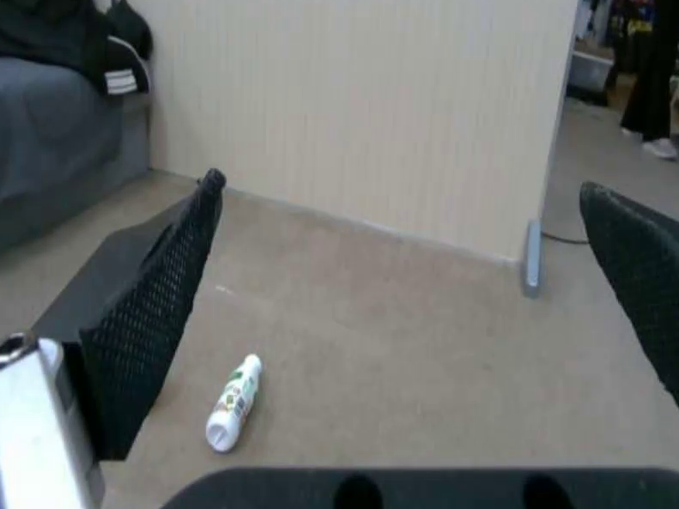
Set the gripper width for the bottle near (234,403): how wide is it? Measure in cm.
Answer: 5.1 centimeters
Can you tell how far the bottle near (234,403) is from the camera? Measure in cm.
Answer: 63.2 centimeters
